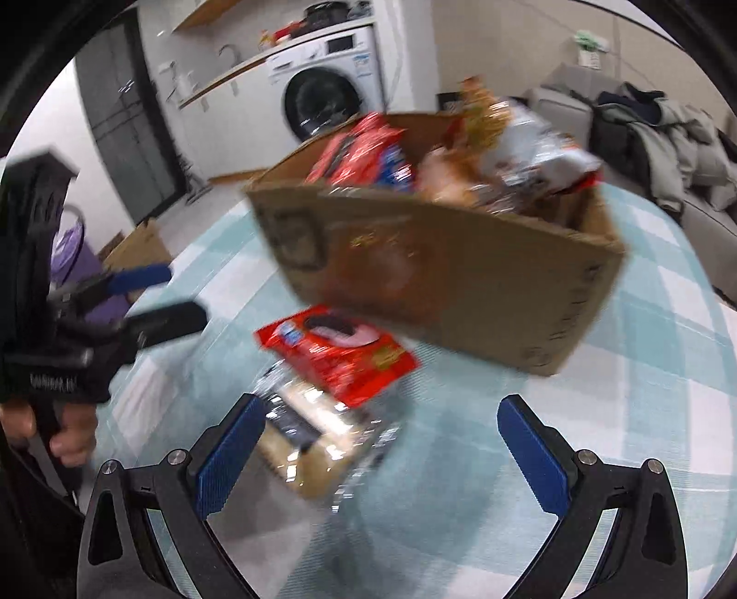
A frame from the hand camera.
From the viewpoint of this photo, the red cookie packet at (341, 353) is 155 mm away.
From the viewpoint of this photo, the surface at (514, 440) is 87 mm away.
From the viewpoint of this photo, the surface at (199, 234) is 1720 mm away.
